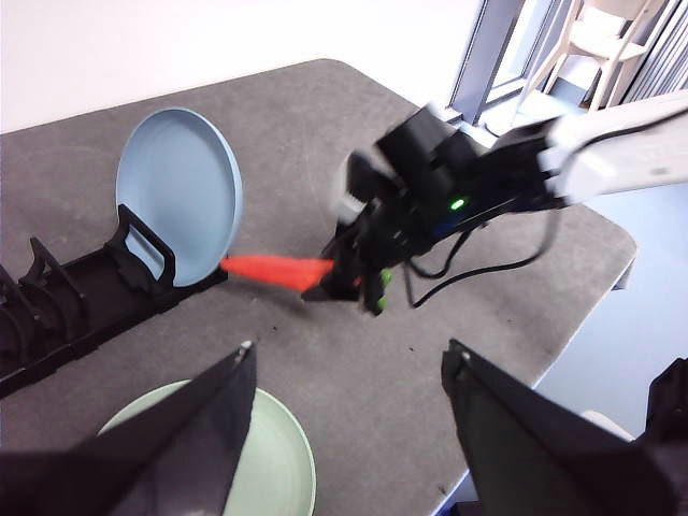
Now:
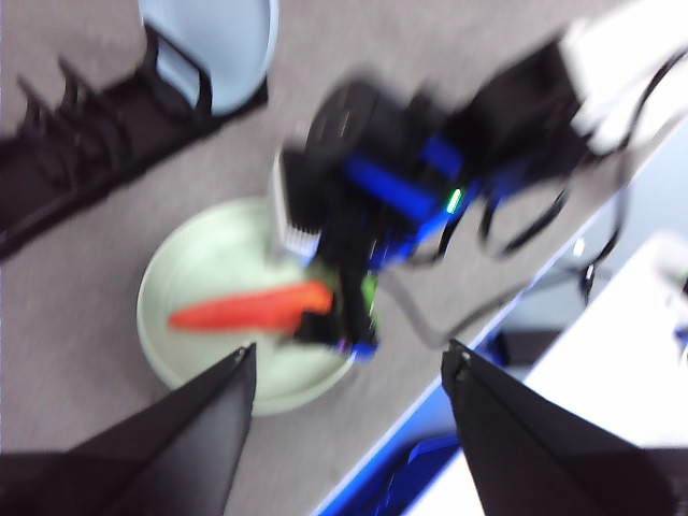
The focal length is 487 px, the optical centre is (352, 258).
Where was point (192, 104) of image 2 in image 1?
[156, 277]
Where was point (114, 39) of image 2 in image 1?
[88, 216]
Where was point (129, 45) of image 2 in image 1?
[102, 223]
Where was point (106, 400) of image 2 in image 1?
out of view
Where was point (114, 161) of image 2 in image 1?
[70, 333]
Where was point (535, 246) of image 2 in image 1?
hidden
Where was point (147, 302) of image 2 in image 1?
hidden
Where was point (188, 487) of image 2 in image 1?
on the gripper
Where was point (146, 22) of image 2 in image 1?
[120, 204]
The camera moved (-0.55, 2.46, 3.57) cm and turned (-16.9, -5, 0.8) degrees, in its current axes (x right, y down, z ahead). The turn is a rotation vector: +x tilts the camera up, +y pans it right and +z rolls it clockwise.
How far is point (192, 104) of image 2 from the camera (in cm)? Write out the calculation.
Same point in image 1: (156, 277)
Lens distortion: small
Without the rotation = (156, 277) rotated by (16.9, 5, -0.8) degrees = (198, 135)
Shift in y = 135 − 104 = 31 px
Pixels from centre = 135 − 258 = -123 px
Depth = (focal length × move down − pixels from centre × move ahead) / shift = (487 × 2.46 − (-123) × 3.57) / 31 = (1198.02 − (-439.11)) / 31 = 1637.13 / 31 = 52.8 cm
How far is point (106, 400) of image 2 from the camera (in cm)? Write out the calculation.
Same point in image 1: out of view, so can't triangulate
Depth by eye ≈ 40.2 cm
